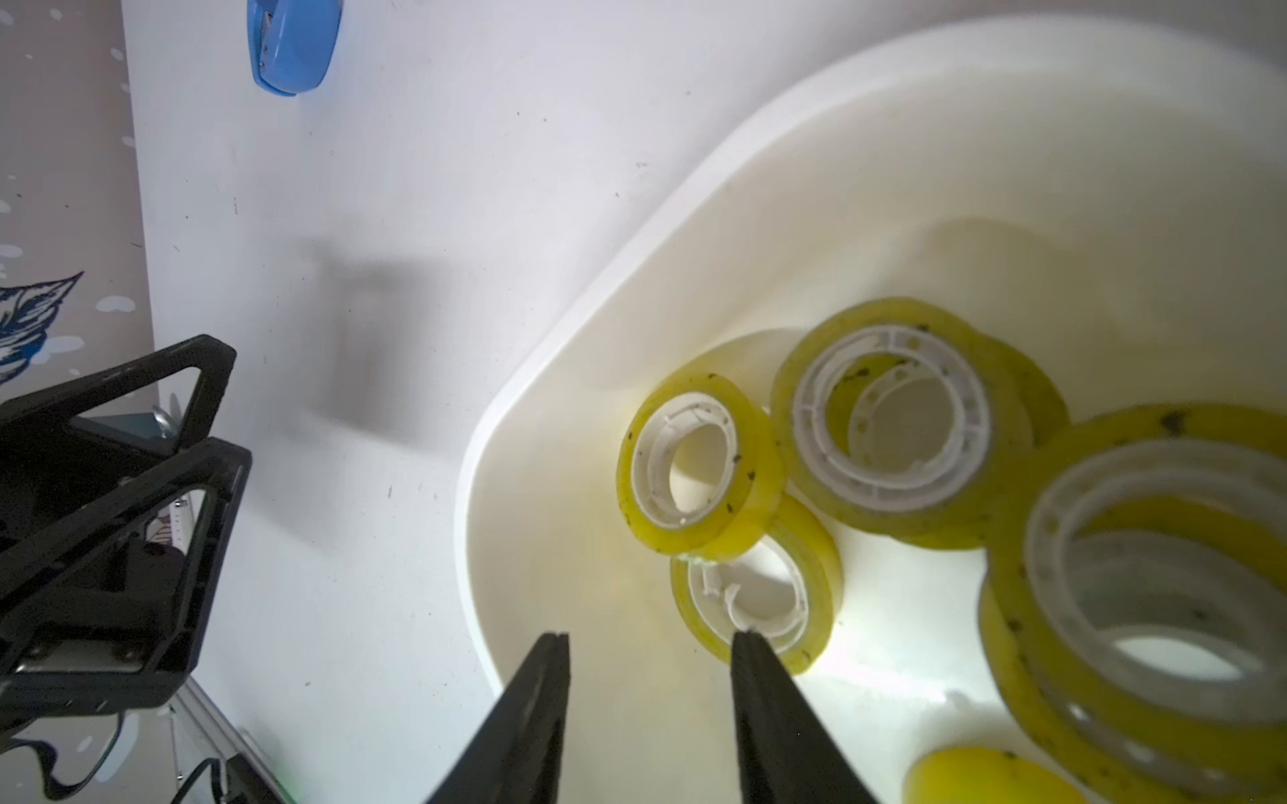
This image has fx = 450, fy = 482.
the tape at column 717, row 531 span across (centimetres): 4.9
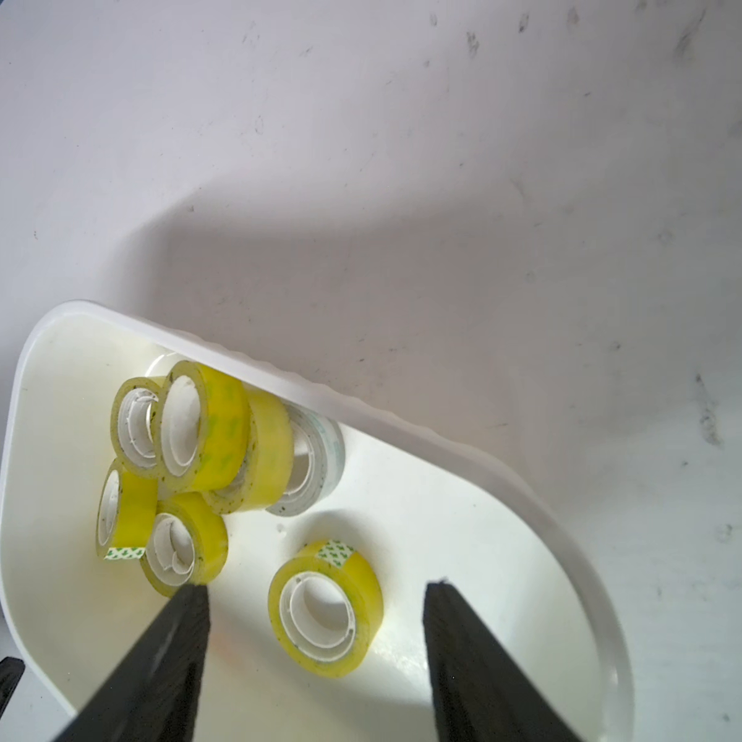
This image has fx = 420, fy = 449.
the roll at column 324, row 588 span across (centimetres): 5.3
